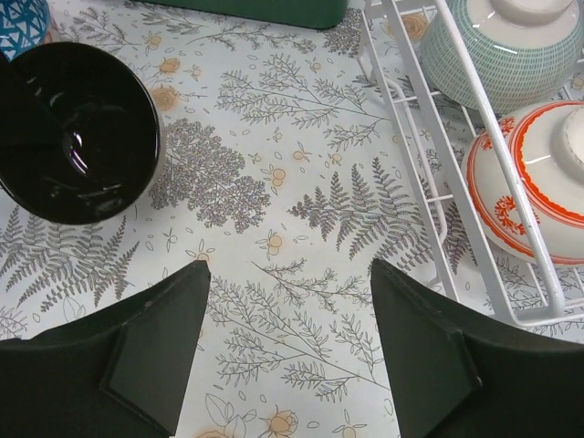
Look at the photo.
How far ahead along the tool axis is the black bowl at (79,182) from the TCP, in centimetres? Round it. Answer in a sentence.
Projected onto the approach axis, the distance from the fingertips to the black bowl at (79,182) comes to 11 centimetres.
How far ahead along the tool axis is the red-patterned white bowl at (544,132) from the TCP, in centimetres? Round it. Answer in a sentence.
Projected onto the approach axis, the distance from the fingertips to the red-patterned white bowl at (544,132) comes to 9 centimetres.
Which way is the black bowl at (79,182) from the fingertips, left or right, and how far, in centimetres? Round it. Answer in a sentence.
Seen from the wrist camera, the black bowl at (79,182) is offset from the fingertips by 15 centimetres left.
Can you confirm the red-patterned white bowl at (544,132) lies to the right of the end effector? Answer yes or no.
Yes
